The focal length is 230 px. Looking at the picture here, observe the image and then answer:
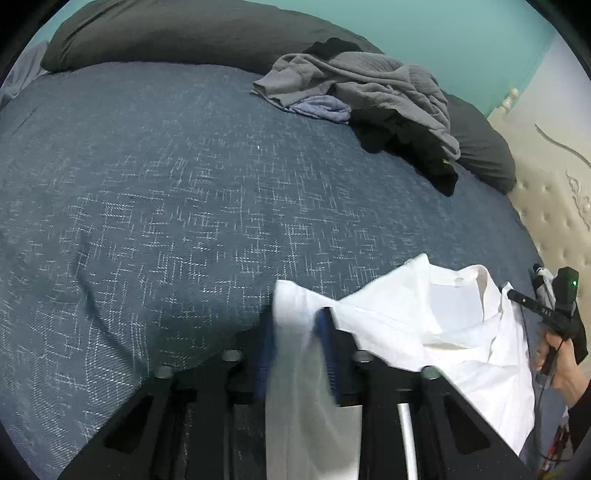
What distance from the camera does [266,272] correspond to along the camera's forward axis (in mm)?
148

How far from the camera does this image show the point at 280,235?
167 mm

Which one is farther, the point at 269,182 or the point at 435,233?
the point at 435,233

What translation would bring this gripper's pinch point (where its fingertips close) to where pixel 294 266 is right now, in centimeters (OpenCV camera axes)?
(0.0, -2.4, 2.8)

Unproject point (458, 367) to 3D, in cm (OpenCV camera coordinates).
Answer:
(15.5, 11.0, 15.3)

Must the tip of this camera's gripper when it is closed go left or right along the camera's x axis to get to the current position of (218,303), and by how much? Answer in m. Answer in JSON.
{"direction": "left", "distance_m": 0.044}

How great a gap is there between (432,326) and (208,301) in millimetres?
181

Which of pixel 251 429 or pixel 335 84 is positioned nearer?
pixel 251 429

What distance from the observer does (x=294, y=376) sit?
10.6cm

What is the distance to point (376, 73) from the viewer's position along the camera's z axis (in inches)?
12.79

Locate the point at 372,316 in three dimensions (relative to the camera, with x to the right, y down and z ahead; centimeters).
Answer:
(5.0, 4.3, 13.9)

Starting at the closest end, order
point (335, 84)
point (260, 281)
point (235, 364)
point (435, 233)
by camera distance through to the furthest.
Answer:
1. point (235, 364)
2. point (260, 281)
3. point (435, 233)
4. point (335, 84)

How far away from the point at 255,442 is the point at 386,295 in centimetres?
13.3

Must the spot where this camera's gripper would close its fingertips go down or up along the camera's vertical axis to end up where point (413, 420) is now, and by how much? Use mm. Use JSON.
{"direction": "down", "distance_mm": 23}

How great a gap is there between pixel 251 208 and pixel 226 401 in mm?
140

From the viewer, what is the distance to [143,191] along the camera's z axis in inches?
5.56

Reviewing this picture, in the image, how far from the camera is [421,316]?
6.40 inches

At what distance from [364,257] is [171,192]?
166 mm

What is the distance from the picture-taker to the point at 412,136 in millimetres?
344

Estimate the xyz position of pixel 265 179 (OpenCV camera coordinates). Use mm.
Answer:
(-27, -64, 194)

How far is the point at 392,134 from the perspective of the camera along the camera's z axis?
326mm

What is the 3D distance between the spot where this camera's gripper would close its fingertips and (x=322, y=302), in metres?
0.017

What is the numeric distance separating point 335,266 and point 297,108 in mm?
271

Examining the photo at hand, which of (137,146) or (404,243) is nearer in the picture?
(137,146)

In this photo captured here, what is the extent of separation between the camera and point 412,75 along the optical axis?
35.8cm

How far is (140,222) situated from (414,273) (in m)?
0.219

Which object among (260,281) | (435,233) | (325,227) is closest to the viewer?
(260,281)
